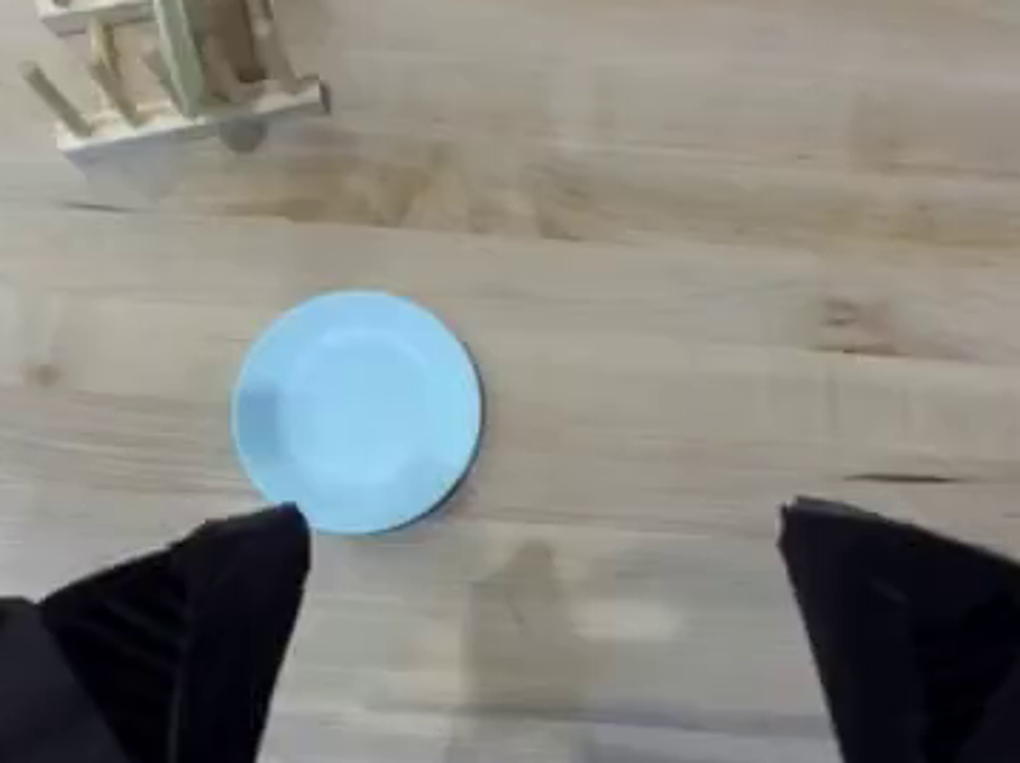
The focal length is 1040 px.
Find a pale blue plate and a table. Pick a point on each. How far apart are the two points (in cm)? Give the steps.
Pale blue plate: at (357, 408), depth ≈ 48.4 cm
Table: at (981, 269), depth ≈ 49.9 cm
Gap across the image ≈ 30.4 cm
Depth gap = 49.9 - 48.4 = 1.5 cm
Straight-line distance = √(gap across the image² + depth gap²) = √(30.4² + 1.5²) = 30.4 cm
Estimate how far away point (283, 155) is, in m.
0.51
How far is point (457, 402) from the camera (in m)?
0.48
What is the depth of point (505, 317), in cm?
49.5
